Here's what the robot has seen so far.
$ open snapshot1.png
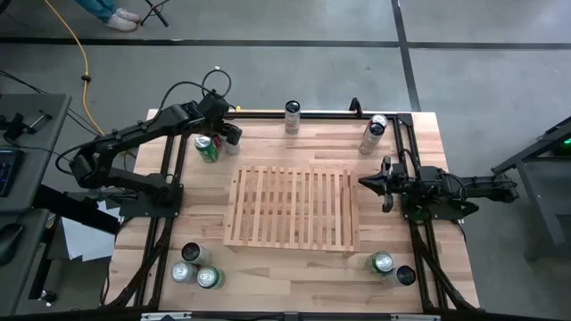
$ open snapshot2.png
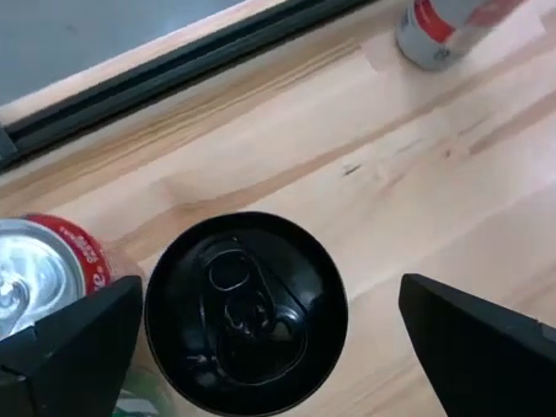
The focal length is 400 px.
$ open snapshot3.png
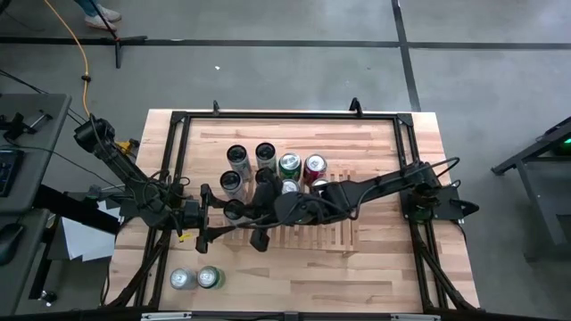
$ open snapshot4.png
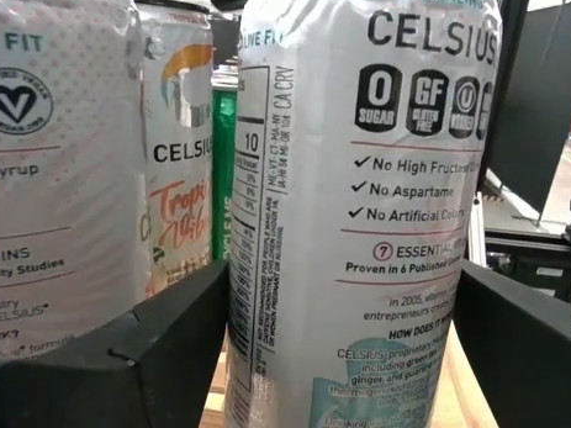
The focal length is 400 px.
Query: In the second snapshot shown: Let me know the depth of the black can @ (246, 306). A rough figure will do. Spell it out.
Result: Twelve centimetres.
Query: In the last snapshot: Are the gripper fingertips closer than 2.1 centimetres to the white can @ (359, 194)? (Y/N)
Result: N.
